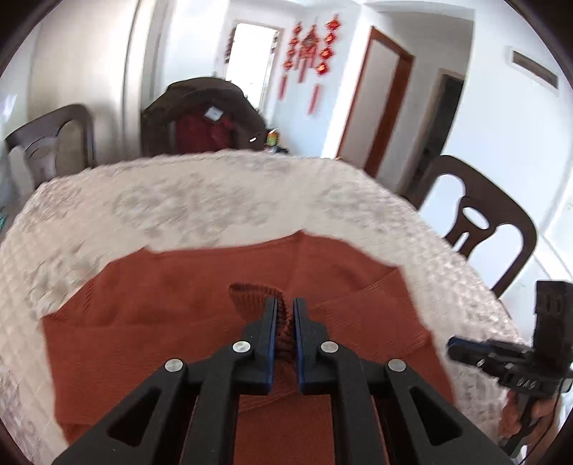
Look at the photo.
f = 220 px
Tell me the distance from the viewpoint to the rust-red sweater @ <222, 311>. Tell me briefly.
The camera is separated from the rust-red sweater @ <222, 311> by 181mm.

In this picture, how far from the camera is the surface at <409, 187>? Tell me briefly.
The surface at <409, 187> has a depth from the camera of 2749mm.

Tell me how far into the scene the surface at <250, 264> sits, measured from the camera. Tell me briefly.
The surface at <250, 264> has a depth from the camera of 230mm.

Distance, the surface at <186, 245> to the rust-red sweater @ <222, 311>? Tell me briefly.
Between the surface at <186, 245> and the rust-red sweater @ <222, 311>, the distance is 102mm.

